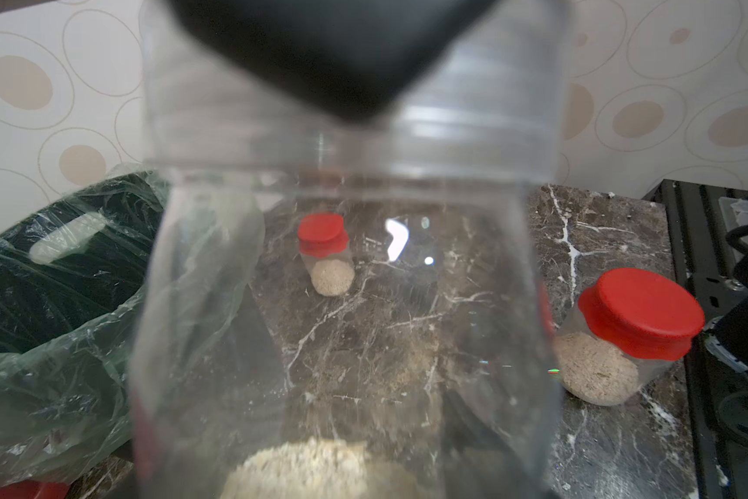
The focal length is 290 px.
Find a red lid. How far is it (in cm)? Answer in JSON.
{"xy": [640, 310], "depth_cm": 23.5}
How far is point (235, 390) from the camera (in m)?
0.315
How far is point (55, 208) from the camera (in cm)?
27.3
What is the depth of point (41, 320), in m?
0.263
